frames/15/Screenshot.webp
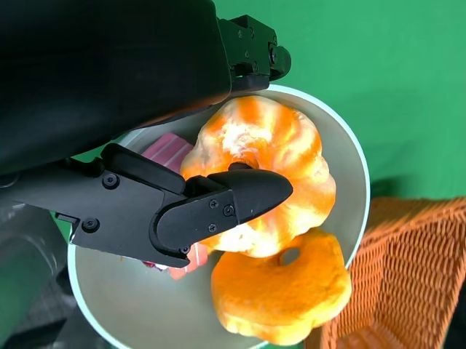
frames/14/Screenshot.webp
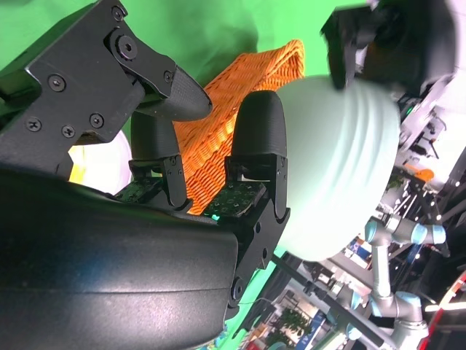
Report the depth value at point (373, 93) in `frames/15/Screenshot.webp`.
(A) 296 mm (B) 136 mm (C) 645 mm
A
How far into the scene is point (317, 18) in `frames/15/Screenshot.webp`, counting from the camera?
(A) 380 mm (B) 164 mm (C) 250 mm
C
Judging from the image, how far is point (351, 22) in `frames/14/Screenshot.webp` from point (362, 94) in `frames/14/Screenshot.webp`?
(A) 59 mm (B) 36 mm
A
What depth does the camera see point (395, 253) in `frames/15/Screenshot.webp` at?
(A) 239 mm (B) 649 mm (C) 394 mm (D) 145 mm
C
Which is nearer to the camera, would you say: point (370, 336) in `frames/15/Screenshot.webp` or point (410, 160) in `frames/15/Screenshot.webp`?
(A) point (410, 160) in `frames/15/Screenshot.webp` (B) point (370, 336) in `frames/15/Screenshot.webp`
A
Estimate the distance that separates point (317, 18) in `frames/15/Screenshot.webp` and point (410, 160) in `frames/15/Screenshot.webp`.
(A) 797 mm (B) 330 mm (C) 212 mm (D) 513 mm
C
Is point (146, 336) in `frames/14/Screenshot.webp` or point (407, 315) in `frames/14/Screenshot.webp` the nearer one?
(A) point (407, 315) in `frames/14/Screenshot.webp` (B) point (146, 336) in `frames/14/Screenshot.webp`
B
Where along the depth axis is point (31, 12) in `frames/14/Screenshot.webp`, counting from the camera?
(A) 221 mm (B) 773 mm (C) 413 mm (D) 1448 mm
A
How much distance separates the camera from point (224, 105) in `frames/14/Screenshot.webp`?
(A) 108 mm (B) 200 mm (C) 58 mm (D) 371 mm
D
